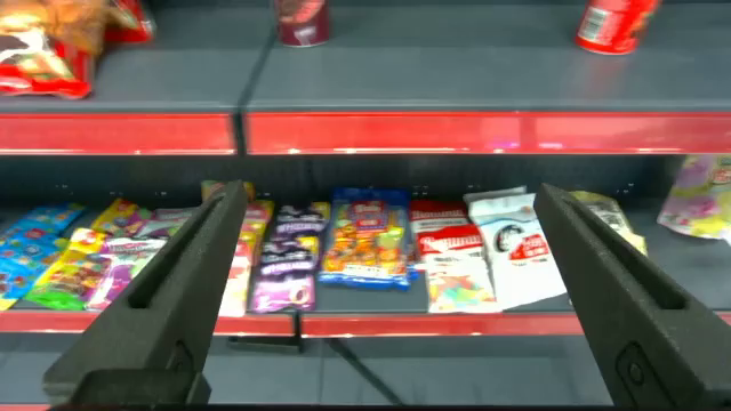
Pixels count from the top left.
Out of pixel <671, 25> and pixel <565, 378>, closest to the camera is pixel <671, 25>.
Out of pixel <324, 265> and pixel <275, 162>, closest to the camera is pixel <324, 265>.
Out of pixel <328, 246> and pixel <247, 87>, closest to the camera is pixel <247, 87>.
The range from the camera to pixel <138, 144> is 381 mm.
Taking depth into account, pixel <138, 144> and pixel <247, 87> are 125 mm apart.
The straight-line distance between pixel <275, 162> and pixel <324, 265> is 260 mm.
